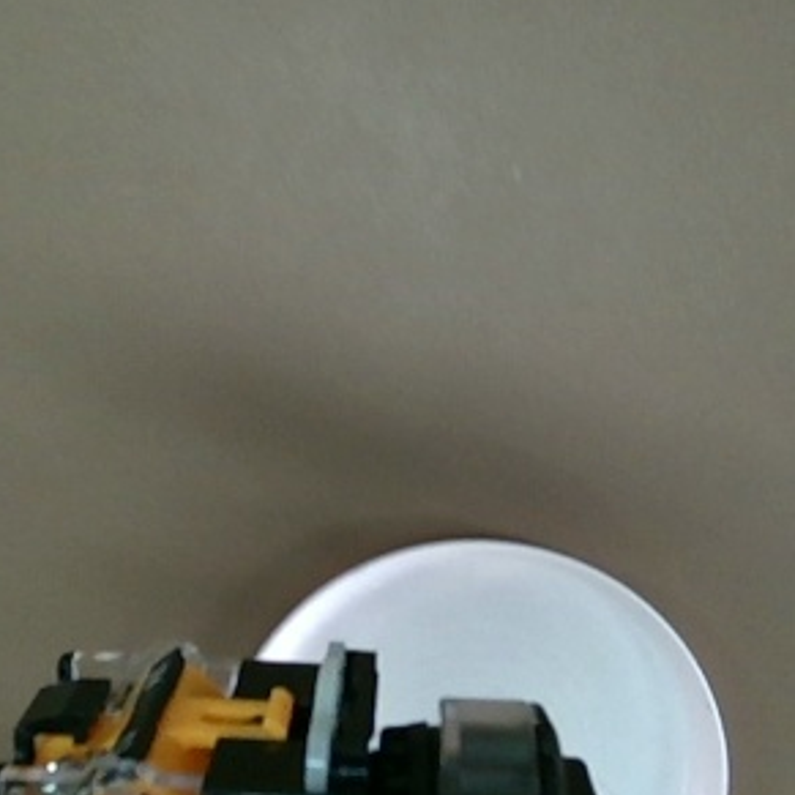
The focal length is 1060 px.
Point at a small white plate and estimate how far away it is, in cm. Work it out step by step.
Position in the image: (473, 618)
Edges: (348, 571), (728, 781)
Apparent span = sqrt((728 - 348)^2 + (781 - 571)^2) = 434 px
Actual span: about 16.0 cm
Depth = focal length * actual span / apparent span = 1060 * 16.0 / 434 = 39.1 cm
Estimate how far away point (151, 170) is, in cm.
37.4
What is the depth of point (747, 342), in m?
0.376
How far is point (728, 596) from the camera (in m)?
0.391
